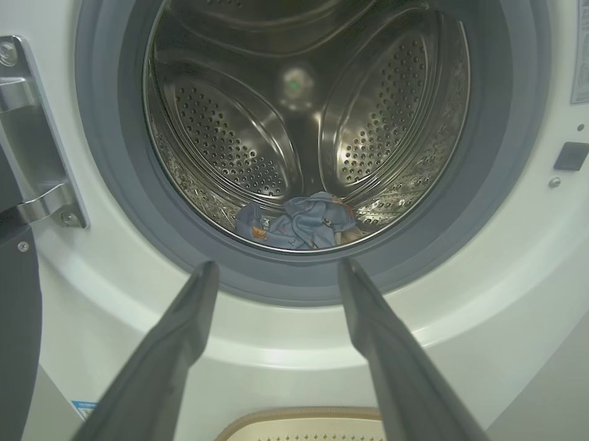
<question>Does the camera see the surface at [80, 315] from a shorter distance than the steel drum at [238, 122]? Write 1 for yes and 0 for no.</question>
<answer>1</answer>
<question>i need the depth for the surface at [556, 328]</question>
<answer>31.2 centimetres</answer>
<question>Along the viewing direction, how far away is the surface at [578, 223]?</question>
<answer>25.4 centimetres</answer>
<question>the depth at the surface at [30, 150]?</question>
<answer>20.8 centimetres</answer>
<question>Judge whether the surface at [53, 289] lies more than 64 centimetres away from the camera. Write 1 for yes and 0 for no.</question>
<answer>0</answer>
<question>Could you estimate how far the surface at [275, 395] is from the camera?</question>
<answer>35.9 centimetres</answer>
